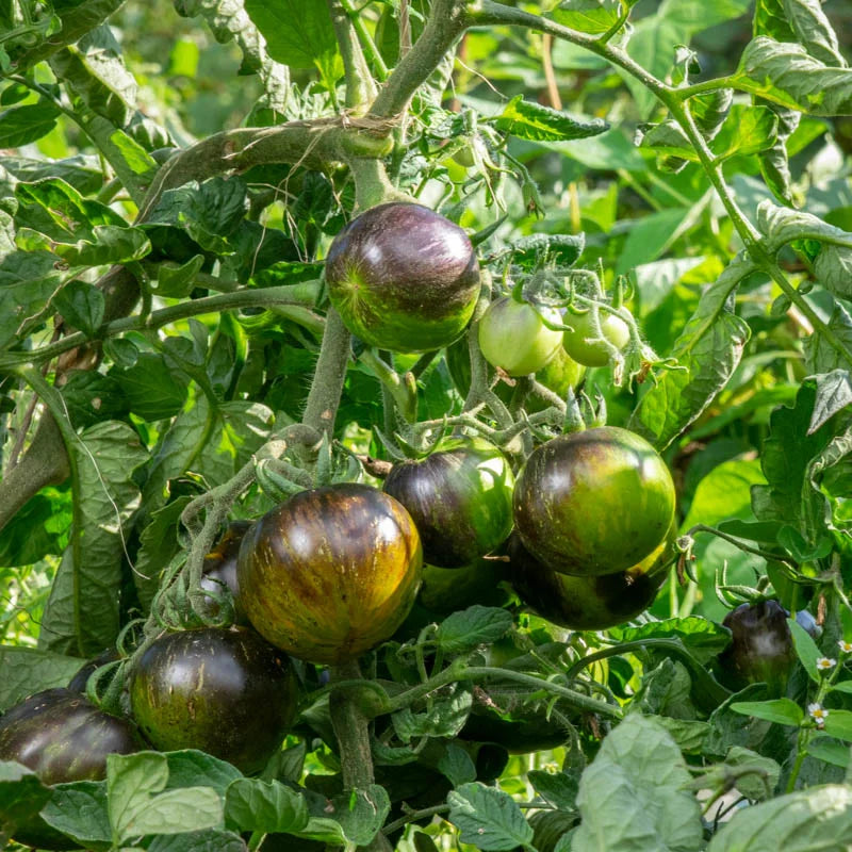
Test: the unripe green tomato located at column 518, row 337 width greater than 0.5 inches? Answer yes or no.
Yes

How far away from the viewer does the green leaf located at column 95, row 540 sit?
~26.2 inches

Check whether the width of the thick stem located at column 328, row 376 is under 0.96 inches. Answer yes or no.
Yes

How wide is the round fruit located at column 330, row 571, so I know how far to open the claw?
~2.3 inches

